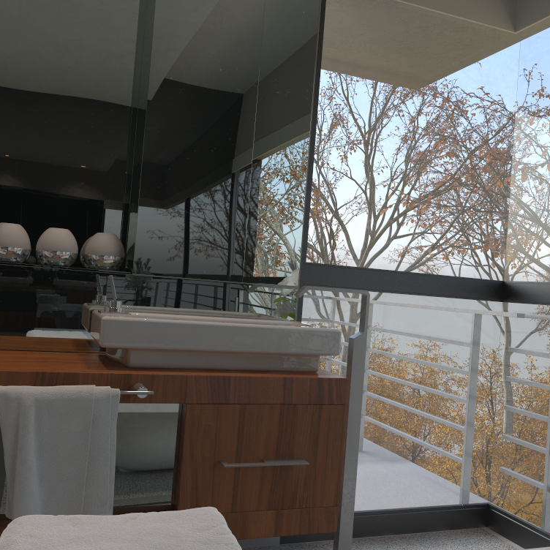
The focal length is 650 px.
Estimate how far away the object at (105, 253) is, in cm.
229.3
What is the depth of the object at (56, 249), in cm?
223.3
